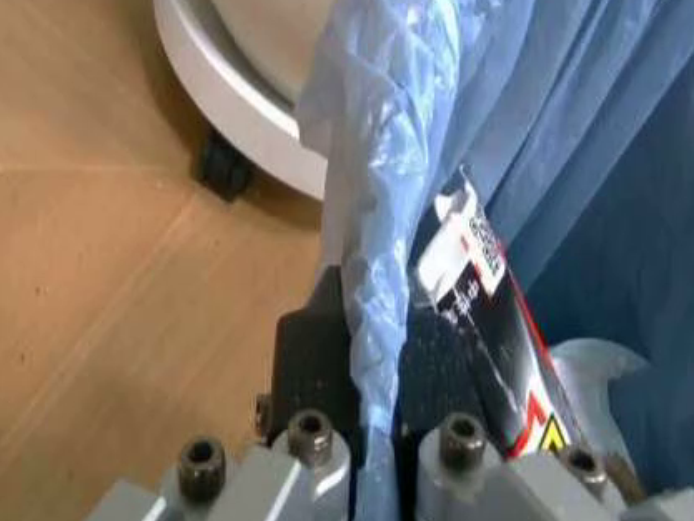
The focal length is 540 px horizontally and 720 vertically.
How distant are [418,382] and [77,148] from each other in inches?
18.79

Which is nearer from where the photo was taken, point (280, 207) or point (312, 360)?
point (312, 360)

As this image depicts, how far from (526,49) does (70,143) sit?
451 millimetres

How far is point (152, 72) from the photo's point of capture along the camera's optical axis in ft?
1.862

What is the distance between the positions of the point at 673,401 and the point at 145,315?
381mm

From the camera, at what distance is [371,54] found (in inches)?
4.75

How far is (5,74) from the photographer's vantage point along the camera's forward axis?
49.9 cm

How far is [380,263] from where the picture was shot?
0.108 meters

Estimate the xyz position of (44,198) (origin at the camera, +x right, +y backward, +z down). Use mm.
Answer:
(-268, -460, -41)

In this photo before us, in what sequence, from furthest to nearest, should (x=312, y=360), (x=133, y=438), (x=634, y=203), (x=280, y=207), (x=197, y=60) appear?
(x=280, y=207) > (x=197, y=60) > (x=133, y=438) > (x=634, y=203) > (x=312, y=360)

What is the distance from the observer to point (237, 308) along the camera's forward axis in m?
0.489

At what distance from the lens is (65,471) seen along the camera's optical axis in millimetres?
376

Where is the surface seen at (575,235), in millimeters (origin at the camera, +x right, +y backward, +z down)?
(93, -227, -7)

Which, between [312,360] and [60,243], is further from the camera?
[60,243]

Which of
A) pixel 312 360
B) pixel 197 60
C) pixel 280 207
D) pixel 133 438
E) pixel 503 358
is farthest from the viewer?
pixel 280 207

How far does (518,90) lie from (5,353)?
15.58 inches

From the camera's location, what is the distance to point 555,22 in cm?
17.1

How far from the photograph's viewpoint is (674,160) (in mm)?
203

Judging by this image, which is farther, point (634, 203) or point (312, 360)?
point (634, 203)

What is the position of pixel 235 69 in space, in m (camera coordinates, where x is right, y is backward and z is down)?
(-0.097, -0.469, -0.124)

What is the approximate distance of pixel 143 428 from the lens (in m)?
0.411

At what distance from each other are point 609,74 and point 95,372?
1.263ft
